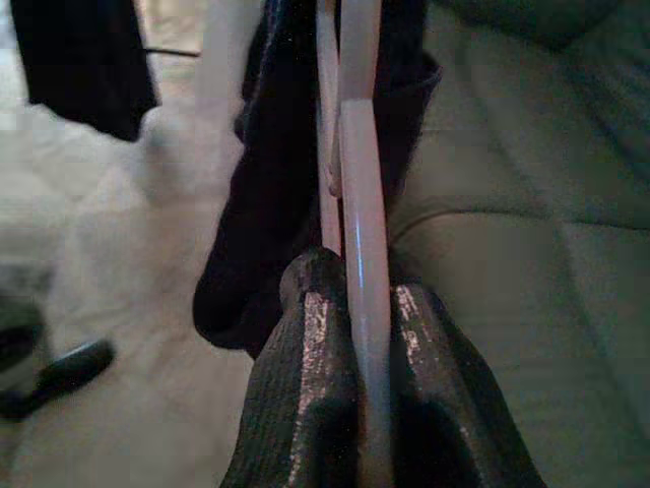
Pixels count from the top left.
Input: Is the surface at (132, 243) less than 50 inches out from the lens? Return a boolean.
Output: true
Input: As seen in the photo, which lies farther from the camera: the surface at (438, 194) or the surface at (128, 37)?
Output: The surface at (128, 37), by depth.
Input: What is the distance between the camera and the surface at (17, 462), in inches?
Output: It's about 24.0 inches away.
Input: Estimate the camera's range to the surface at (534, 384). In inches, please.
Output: 16.5 inches, roughly.
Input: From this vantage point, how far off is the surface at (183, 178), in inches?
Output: Around 37.9 inches.
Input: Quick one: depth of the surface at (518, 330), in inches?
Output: It's roughly 17.8 inches from the lens.
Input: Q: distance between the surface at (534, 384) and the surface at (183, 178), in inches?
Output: About 32.5 inches.
